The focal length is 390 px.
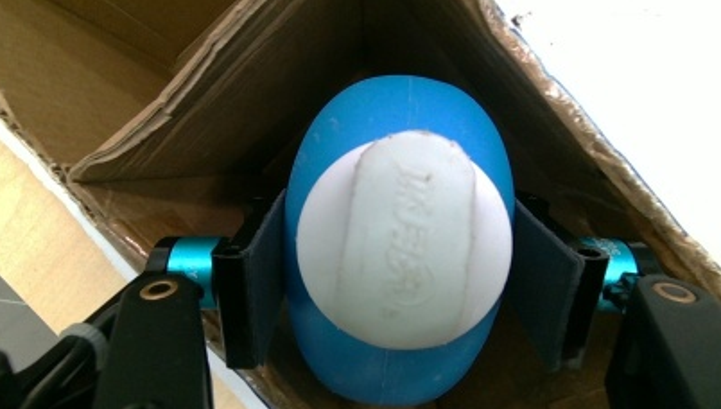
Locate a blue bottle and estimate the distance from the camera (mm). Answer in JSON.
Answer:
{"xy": [399, 370], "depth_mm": 89}

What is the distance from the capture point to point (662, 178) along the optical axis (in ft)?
0.793

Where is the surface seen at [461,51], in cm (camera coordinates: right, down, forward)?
(2.6, -3.9, 9.9)

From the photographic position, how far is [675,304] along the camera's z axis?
6.4 cm

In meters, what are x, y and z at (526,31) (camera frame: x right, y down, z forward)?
(0.102, -0.107, 0.240)

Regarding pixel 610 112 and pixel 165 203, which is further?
pixel 610 112

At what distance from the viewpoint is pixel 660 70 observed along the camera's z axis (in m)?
0.238

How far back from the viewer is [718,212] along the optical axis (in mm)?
241

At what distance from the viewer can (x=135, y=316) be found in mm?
61

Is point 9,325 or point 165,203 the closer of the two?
point 165,203

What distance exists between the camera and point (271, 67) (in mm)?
119

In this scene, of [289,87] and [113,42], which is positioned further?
[113,42]

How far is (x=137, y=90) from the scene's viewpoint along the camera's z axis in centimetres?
17.2

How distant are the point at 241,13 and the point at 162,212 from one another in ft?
0.196

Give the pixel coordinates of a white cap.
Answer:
(399,253)

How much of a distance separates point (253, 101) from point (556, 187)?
9.5 centimetres

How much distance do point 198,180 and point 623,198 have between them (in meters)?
0.134

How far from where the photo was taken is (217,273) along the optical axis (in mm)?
74

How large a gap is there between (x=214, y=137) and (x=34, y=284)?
274mm
